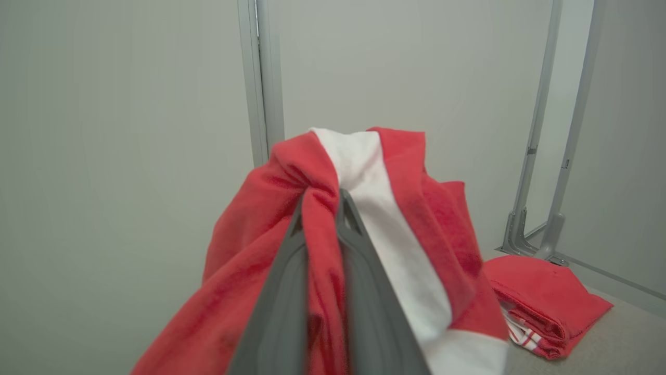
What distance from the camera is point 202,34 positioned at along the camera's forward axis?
0.410 meters

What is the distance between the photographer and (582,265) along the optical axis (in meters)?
0.750

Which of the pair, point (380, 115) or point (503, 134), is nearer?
point (380, 115)

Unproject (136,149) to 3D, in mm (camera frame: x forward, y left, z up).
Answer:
(408, 321, 55)

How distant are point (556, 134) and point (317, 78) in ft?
3.152

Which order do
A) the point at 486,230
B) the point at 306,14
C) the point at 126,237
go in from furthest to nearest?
the point at 486,230
the point at 306,14
the point at 126,237

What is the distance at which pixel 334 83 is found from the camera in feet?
1.771

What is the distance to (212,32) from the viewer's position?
417 mm

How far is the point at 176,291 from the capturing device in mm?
500

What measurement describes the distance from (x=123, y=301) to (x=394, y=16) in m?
0.806

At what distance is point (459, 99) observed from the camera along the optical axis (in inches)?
28.66

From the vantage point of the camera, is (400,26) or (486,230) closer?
(400,26)

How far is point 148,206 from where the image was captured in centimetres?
43.9

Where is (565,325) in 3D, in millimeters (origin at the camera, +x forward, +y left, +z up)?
(305, -297, -181)

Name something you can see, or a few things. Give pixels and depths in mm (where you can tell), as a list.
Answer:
- pale wall (130, 130): 397 mm
- garment (367, 216)

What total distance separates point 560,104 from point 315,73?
0.921 meters

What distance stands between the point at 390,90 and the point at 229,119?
376 millimetres

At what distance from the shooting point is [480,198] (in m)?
0.920
